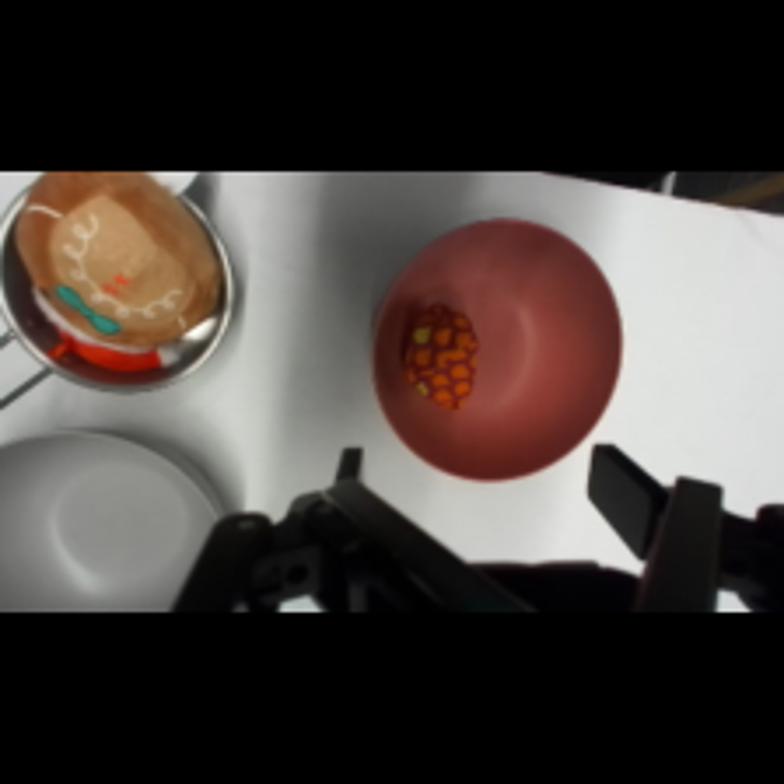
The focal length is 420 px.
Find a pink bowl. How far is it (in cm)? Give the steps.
Position in the image: (579, 288)
Edges: (498, 222), (498, 477)
Apparent size = 477 - 222 = 255 px
True size ~ 17.4 cm
Depth = focal length * true size / apparent size = 420 * 17.4 / 255 = 28.7 cm
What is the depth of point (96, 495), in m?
0.311
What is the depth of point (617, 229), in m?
0.342
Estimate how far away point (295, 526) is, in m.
0.107
